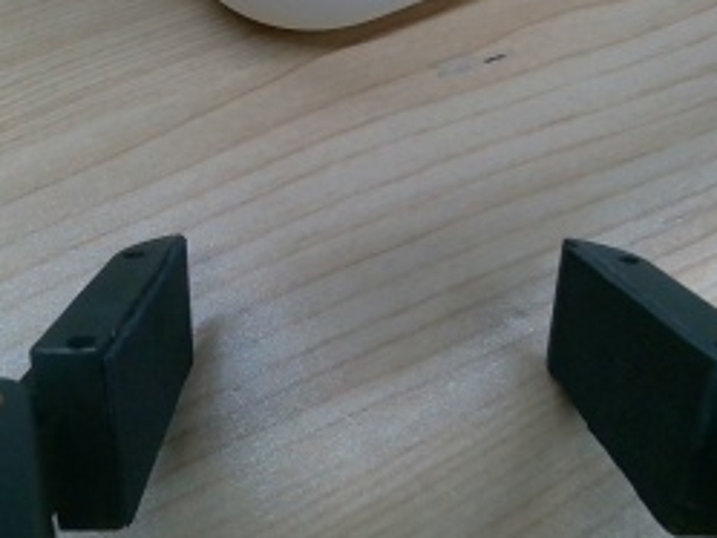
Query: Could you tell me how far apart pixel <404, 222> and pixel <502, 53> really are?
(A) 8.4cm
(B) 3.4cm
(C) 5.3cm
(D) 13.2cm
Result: C
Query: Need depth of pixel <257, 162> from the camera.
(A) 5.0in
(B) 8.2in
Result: A
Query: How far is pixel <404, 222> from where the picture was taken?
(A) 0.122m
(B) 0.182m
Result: A
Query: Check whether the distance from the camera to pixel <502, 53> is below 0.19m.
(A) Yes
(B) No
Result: A
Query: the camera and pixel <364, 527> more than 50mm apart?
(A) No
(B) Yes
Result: B
